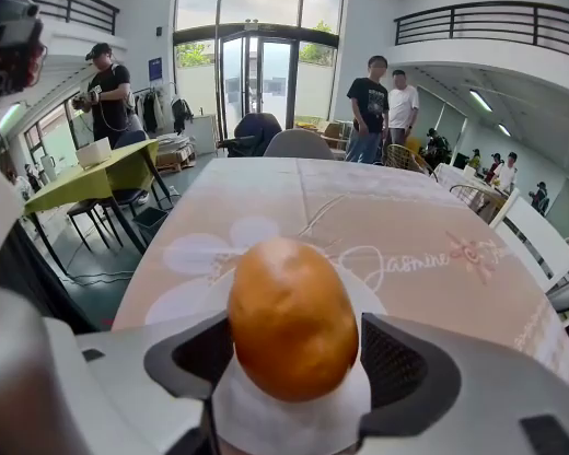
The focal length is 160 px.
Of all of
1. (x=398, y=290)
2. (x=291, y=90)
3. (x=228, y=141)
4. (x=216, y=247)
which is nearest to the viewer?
(x=398, y=290)

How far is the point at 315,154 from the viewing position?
2.474 feet

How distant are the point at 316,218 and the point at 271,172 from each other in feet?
0.587

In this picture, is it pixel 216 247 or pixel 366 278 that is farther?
pixel 216 247

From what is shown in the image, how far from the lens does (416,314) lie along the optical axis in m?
0.113

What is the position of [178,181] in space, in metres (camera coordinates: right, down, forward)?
(-1.539, -0.680, 2.178)

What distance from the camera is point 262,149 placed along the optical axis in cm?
133.9

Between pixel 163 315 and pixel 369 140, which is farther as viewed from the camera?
pixel 369 140

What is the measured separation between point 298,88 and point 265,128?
2.929 metres

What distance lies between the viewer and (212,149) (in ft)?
10.558

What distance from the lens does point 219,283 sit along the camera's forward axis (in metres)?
0.133

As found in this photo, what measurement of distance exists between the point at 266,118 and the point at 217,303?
1.623m

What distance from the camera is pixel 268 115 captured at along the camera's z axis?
4.500 feet

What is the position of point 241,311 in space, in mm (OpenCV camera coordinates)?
(-19, 36, 66)

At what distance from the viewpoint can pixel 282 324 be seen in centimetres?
5.7

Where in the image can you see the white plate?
(288, 433)

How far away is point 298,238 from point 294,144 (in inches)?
27.15

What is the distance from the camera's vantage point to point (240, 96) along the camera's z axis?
10.034 ft
